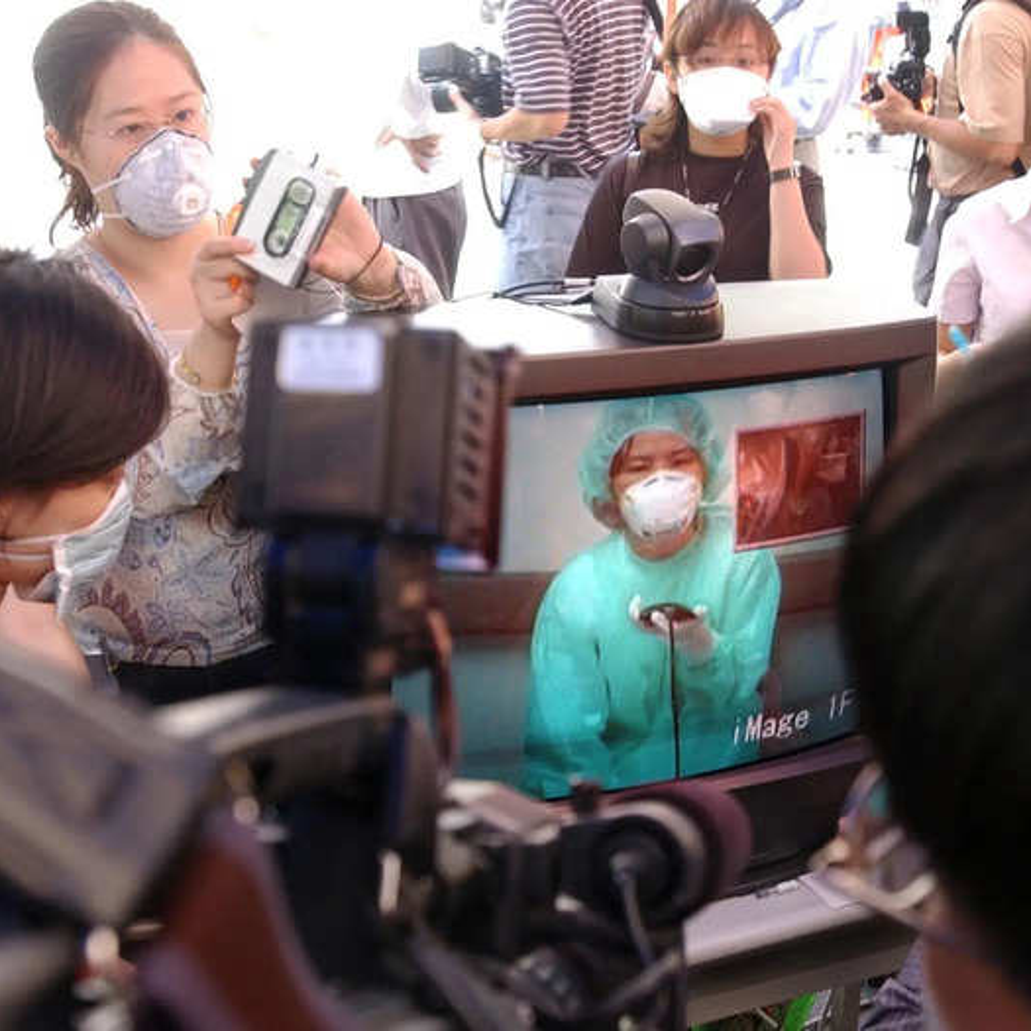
Of the white n95 mask at (x=69, y=554) and the video camera at (x=379, y=770), the one sitting further away is the white n95 mask.
Measured from the camera, the television monitor at (x=702, y=568) is 5.9 feet away.
In this image, the depth of the spot at pixel (x=717, y=605) is roughly 5.9 feet.
The distance of the video camera at (x=379, y=770) from the television monitor at (x=702, y=568) is about 2.5 feet.
